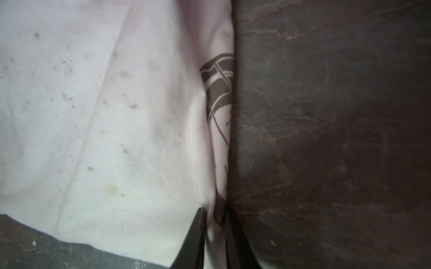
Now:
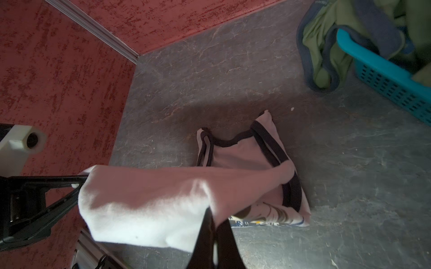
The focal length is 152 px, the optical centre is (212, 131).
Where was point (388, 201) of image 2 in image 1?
out of view
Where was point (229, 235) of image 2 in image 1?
on the gripper
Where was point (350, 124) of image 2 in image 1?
out of view
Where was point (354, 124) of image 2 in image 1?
out of view
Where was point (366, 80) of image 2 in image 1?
out of view
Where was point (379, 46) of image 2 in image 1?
out of view
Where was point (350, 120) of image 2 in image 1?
out of view
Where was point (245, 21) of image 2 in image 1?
out of view
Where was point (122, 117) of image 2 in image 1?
out of view
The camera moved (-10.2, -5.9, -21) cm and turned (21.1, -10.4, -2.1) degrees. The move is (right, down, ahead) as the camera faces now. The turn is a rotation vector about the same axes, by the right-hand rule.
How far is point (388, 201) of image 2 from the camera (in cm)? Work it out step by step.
In image 1: out of view, so can't triangulate
Depth by eye ~ 21.7 cm
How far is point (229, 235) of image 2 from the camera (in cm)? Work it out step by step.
In image 1: it moves with the camera, so can't triangulate
Depth by eye ~ 7.0 cm
